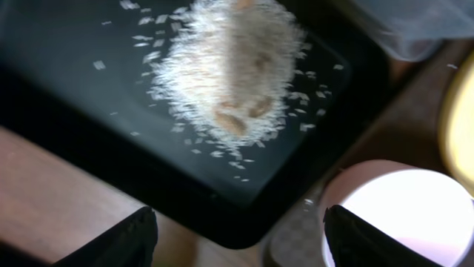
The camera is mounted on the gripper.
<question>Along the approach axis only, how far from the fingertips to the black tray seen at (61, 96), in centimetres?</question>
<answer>Looks like 11.6 centimetres.</answer>
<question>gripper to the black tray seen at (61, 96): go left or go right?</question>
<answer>Should be left.</answer>
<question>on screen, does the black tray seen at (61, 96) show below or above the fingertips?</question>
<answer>In the frame, the black tray seen at (61, 96) is above the fingertips.</answer>
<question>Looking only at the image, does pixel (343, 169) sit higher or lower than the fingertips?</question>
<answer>In the image, pixel (343, 169) appears higher than the fingertips.</answer>
